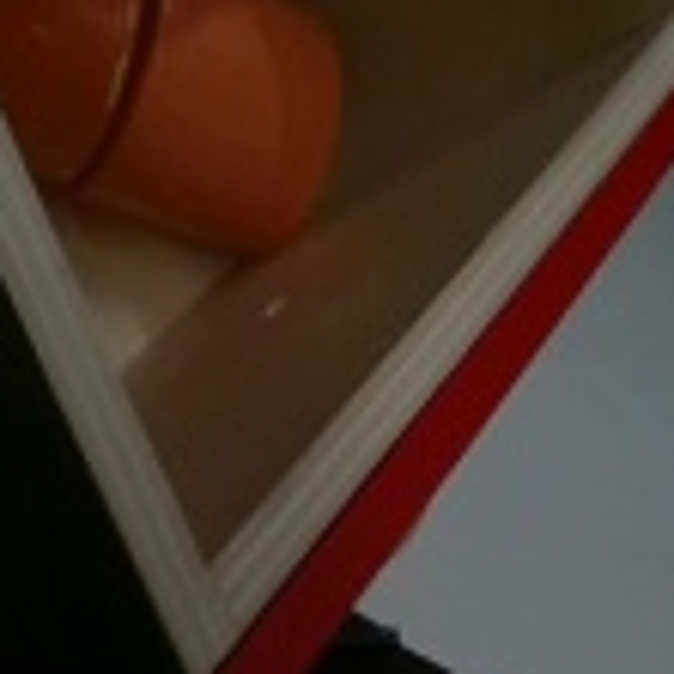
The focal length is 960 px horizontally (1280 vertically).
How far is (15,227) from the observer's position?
0.079 metres

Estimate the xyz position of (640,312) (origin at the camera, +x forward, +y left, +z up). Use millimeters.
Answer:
(296, -90, 5)

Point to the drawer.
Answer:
(312,148)

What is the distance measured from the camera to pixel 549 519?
0.854ft

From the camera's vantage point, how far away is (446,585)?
0.234m

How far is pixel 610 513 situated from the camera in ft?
0.909

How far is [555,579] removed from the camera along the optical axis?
25.9cm

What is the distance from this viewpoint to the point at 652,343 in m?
0.298

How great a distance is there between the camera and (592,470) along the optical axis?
0.898 feet

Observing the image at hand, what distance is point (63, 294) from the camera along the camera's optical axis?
0.265 feet
